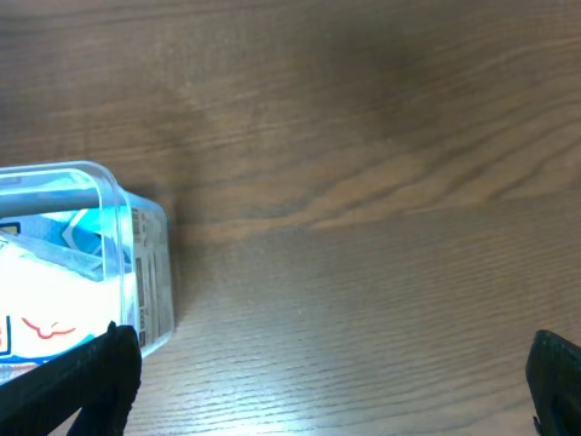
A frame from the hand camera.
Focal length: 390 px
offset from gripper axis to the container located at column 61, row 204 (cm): 19 to the left / 3 down
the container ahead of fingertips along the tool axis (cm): 18
